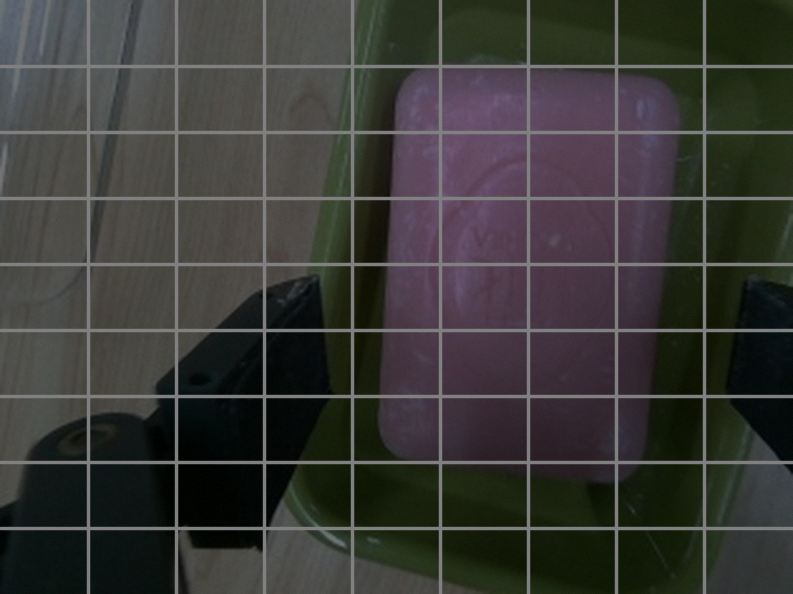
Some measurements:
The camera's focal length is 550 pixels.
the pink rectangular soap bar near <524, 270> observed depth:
9.4 centimetres
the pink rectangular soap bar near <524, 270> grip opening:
4.9 centimetres
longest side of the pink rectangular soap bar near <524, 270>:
7.1 centimetres
